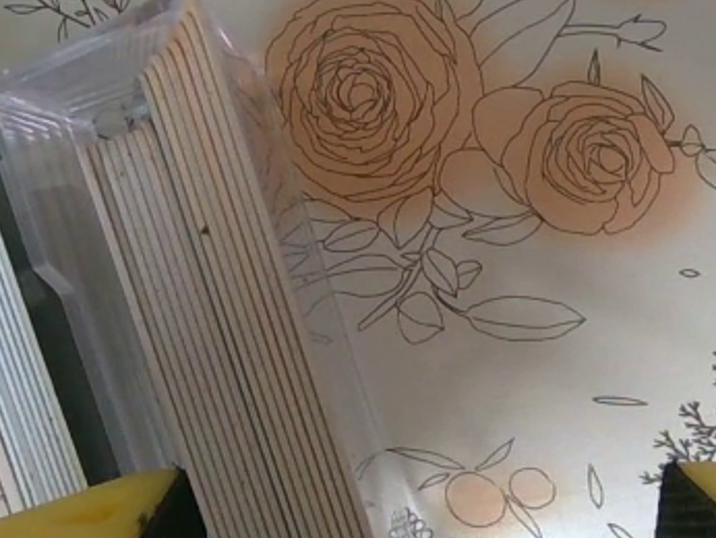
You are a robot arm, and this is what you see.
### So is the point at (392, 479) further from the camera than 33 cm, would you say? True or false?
False.

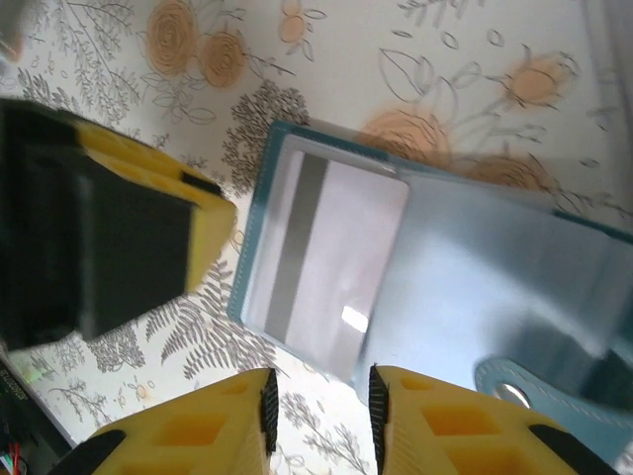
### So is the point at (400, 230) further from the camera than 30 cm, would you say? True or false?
False.

